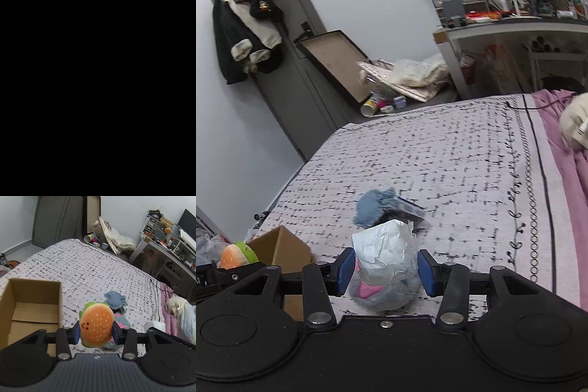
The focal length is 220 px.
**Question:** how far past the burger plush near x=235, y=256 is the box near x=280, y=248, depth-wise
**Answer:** About 6.0in.

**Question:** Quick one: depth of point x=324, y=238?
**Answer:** About 16.6in.

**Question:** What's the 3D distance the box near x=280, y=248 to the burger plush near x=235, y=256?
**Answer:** About 6.3in.

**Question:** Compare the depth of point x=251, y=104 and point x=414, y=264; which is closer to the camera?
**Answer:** Point x=414, y=264.

